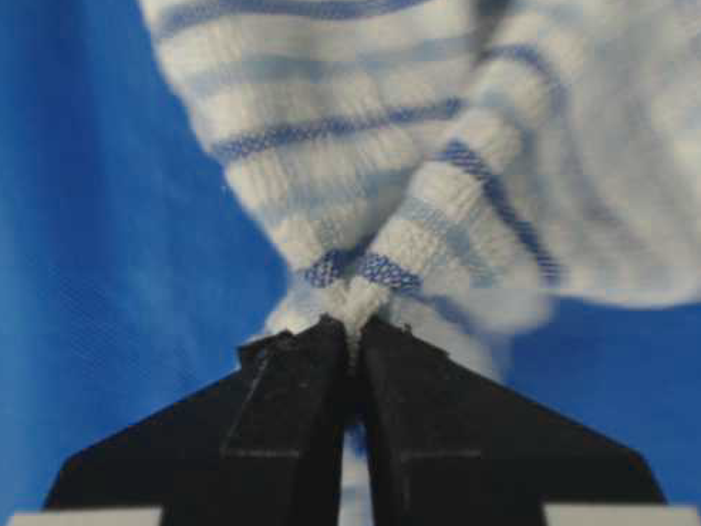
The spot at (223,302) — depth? 24cm.
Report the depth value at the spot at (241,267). 24cm.
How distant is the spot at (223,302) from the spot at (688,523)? 17cm.
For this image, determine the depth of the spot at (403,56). 20cm.
